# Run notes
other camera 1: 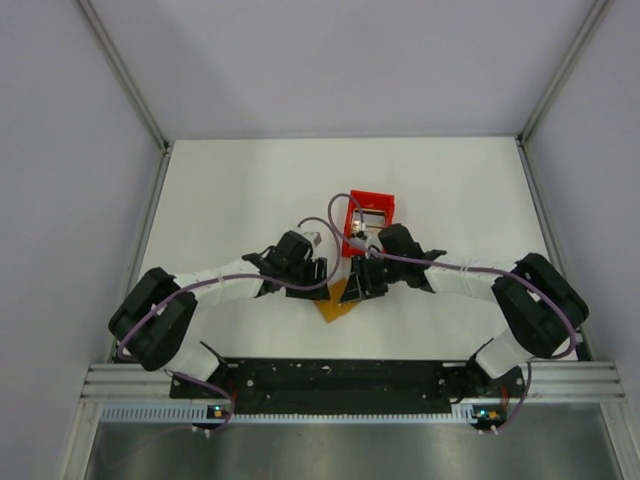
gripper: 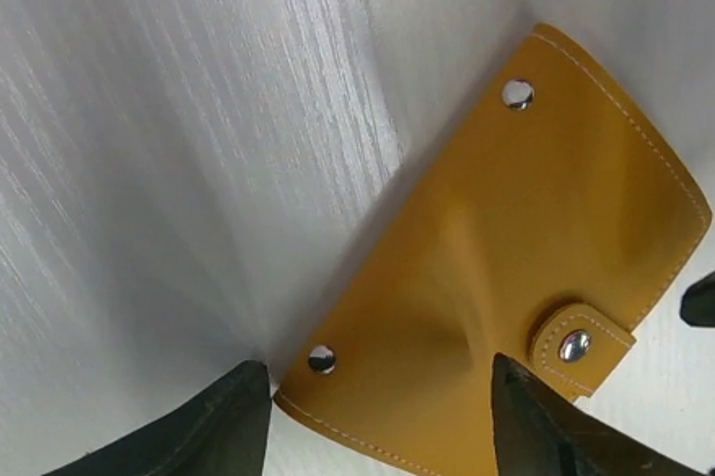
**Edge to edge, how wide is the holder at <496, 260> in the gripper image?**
105 millimetres

